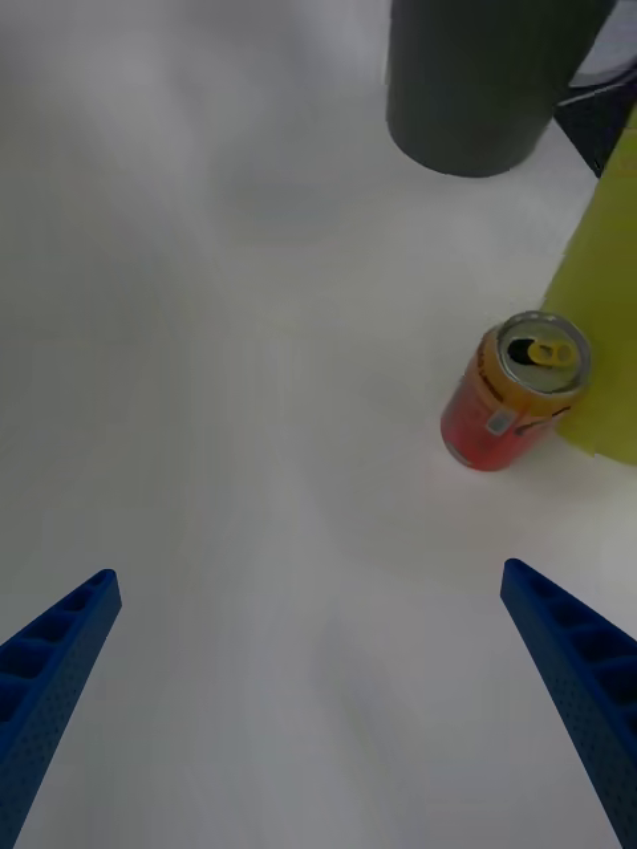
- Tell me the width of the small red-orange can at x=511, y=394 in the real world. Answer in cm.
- 5.8 cm
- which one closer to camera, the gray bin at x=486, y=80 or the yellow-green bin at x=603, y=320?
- the yellow-green bin
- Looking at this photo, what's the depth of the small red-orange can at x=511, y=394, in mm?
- 284 mm
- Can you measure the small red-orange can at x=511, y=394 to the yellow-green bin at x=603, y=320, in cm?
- 7.6 cm
